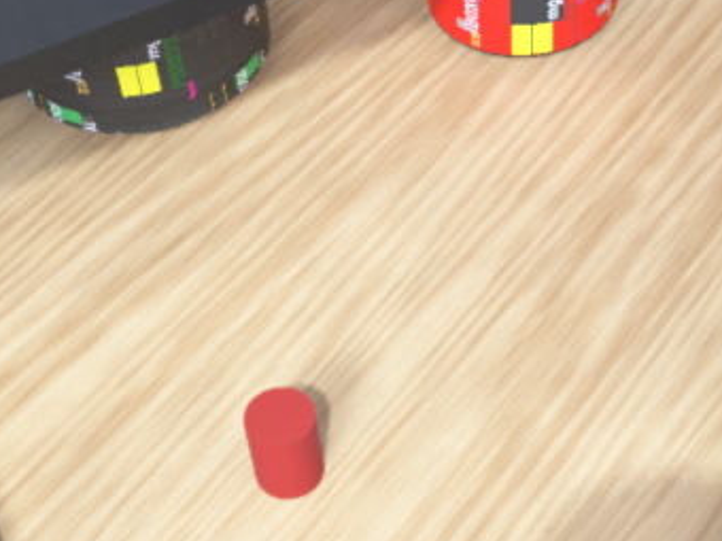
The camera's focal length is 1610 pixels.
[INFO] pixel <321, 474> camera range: 17.0in
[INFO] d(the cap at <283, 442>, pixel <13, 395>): 3.7in
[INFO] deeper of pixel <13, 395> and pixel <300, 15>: pixel <300, 15>
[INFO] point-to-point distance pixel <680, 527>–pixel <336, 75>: 8.0in
